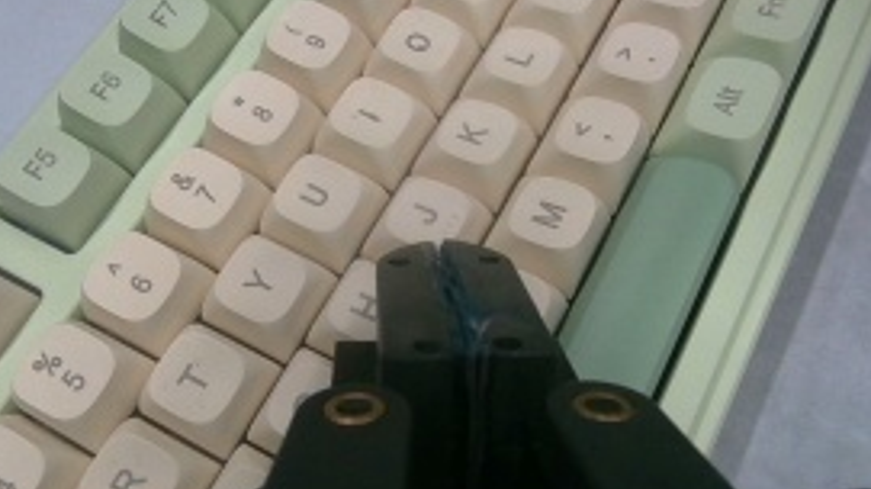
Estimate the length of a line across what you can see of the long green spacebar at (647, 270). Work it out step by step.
True size: about 1.6 cm
Opposite edges: (602, 250), (696, 293)
Size in pixels = sqrt((696 - 602)^2 + (293 - 250)^2) = 103 px
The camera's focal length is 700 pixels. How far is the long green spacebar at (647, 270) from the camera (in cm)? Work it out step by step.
Depth = focal length * true size / size in pixels = 700 * 1.6 / 103 = 10.9 cm
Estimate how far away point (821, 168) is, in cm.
12.7
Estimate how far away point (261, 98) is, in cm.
12.7
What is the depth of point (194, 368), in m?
0.113
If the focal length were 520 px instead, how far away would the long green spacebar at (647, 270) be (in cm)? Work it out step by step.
Depth = focal length * true size / size in pixels = 520 * 1.6 / 103 = 8.1 cm
